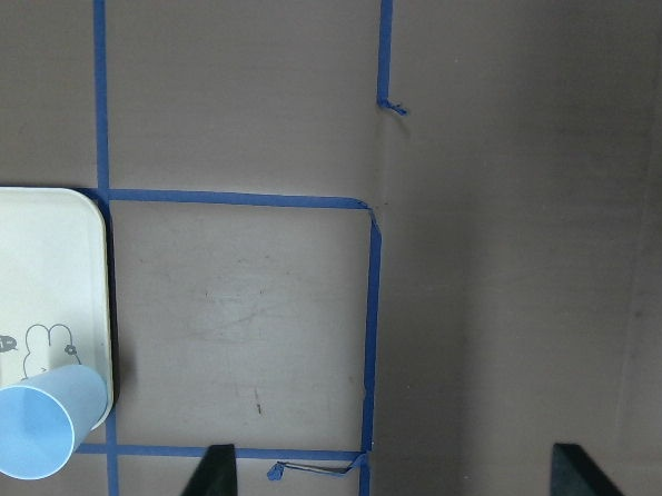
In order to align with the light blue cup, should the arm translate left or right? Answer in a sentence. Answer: In the photo, the light blue cup is found to the left of the gripper.
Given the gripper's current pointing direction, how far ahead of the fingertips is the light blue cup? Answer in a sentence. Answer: The forward distance from the fingertips along the tool axis to the light blue cup is 27.7 centimeters.
